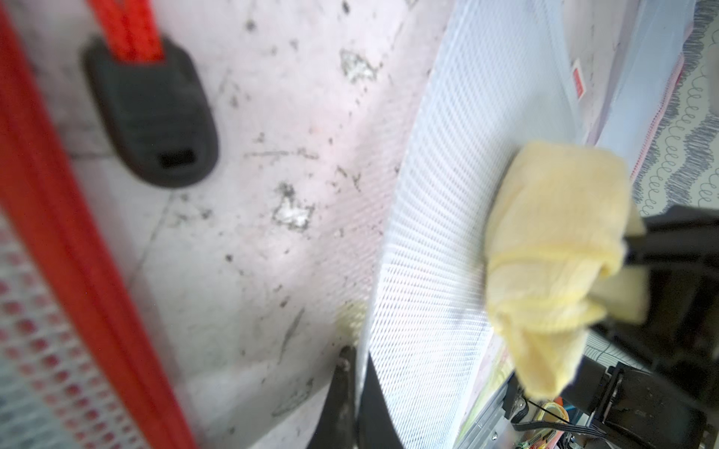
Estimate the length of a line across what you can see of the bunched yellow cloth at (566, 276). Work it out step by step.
True size ≈ 11.0 cm
Edges: (566, 143), (566, 385)
Apparent size = 385 - 143 = 242 px
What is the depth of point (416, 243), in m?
0.096
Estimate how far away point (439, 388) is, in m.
0.154
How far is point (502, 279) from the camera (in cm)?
11.8
